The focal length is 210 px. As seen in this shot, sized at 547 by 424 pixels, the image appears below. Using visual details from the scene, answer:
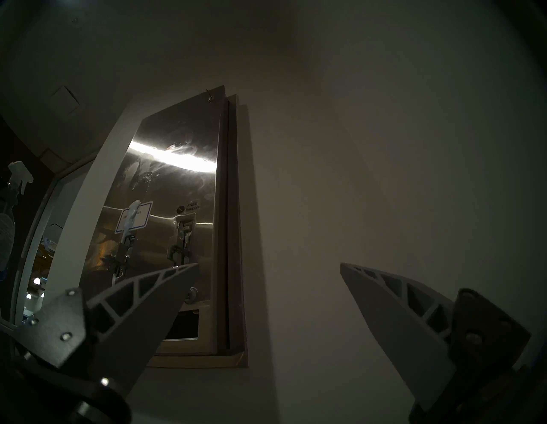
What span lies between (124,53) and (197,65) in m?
0.74

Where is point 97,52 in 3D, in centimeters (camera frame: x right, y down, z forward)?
(-123.7, -113.3, 112.8)

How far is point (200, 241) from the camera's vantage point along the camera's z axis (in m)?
0.31

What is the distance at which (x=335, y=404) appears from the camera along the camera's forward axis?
201 millimetres

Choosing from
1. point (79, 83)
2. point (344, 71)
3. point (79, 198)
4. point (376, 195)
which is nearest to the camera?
point (376, 195)

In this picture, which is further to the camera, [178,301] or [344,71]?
[344,71]

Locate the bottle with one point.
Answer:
(18, 175)

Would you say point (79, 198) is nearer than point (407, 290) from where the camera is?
No

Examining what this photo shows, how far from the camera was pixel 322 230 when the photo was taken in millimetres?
328

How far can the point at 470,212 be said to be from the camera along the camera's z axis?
0.26 metres

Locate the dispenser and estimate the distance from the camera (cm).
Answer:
(178, 192), 38.3 cm

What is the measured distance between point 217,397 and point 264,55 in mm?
1083

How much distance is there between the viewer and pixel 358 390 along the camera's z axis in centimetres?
20.3

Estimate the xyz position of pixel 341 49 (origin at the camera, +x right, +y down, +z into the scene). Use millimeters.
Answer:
(167, -373, 431)

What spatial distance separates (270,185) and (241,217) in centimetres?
8.4

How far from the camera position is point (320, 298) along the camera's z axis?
27.4cm

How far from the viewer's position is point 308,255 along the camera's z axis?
1.022ft

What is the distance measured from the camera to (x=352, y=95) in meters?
0.46

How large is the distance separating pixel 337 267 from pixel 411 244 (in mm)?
111
